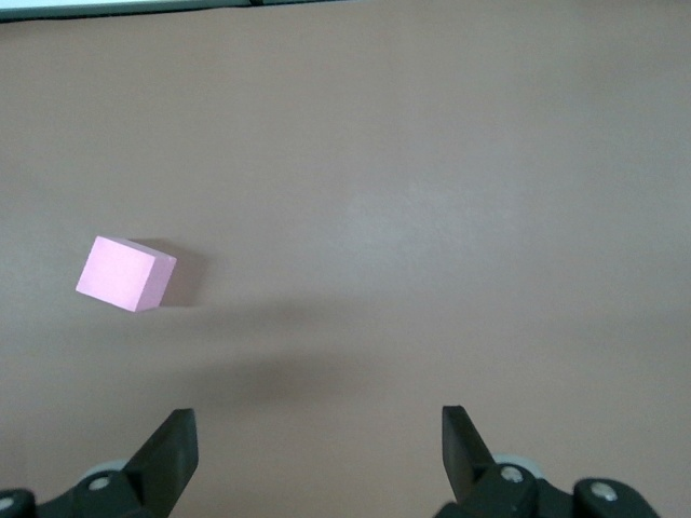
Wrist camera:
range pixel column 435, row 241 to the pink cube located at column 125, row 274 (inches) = 13.0
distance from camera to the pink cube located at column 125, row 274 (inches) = 16.2
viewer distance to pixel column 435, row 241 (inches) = 18.9
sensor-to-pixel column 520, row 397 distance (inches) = 18.8
